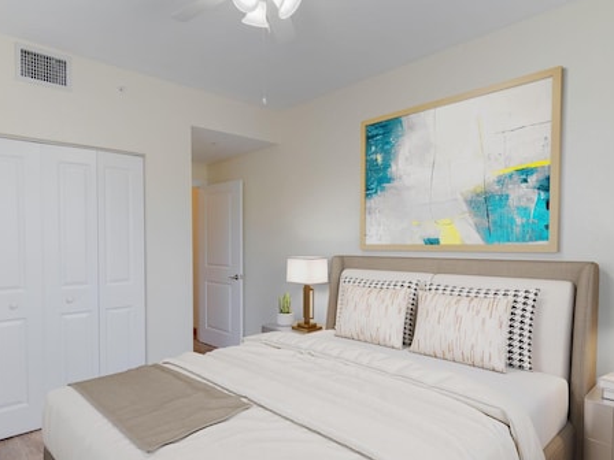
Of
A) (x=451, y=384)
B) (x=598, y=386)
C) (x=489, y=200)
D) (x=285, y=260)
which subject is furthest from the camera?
(x=285, y=260)

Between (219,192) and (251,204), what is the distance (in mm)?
584

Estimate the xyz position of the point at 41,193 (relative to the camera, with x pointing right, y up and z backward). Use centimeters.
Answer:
(-189, 26, -271)

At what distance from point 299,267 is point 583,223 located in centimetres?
196

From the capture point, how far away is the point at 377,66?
10.7 ft

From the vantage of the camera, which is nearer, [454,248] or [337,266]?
[454,248]

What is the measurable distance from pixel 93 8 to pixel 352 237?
249cm

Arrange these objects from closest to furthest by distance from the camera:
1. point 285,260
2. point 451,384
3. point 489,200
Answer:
point 451,384 < point 489,200 < point 285,260

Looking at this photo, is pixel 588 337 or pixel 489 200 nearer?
pixel 588 337

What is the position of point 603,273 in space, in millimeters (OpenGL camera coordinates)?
(1630, -247, -2384)

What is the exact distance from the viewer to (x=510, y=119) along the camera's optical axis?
8.91 feet

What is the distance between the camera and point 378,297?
2.77 metres

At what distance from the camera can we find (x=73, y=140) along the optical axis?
2849 millimetres

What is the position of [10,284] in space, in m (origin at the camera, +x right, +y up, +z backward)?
(-2.03, -0.37, -2.55)

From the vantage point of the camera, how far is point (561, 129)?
2.54 meters

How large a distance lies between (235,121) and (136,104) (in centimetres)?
97

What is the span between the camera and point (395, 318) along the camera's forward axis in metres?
2.66

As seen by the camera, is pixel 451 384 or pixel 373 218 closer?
pixel 451 384

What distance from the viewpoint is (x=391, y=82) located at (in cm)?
335

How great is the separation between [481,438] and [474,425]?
0.22 feet

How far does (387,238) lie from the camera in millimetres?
3302

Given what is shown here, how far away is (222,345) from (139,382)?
2995 mm

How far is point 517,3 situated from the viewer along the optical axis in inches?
98.5
